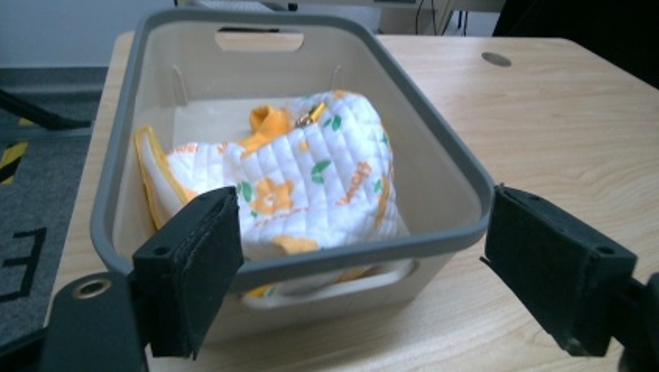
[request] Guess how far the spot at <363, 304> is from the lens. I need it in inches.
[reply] About 8.0 inches from the camera.
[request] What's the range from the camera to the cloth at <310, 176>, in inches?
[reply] The camera is 7.8 inches from the cloth at <310, 176>.
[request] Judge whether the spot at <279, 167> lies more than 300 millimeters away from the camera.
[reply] no
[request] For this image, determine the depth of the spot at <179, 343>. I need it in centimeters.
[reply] Around 6.6 centimeters.
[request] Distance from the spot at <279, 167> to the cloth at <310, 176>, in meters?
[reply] About 0.021 meters.
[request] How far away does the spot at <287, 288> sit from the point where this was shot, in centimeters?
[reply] Around 16.1 centimeters.
